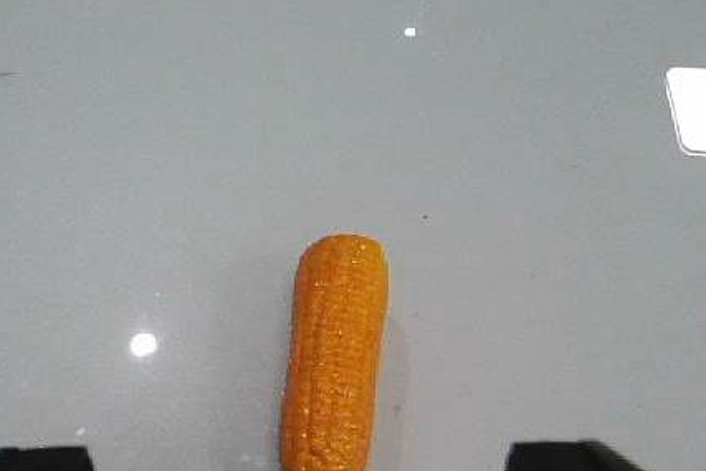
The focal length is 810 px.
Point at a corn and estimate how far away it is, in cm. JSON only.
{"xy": [343, 273], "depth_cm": 36.2}
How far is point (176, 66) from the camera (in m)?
0.52
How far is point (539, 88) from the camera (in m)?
0.50
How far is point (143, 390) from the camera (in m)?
0.38
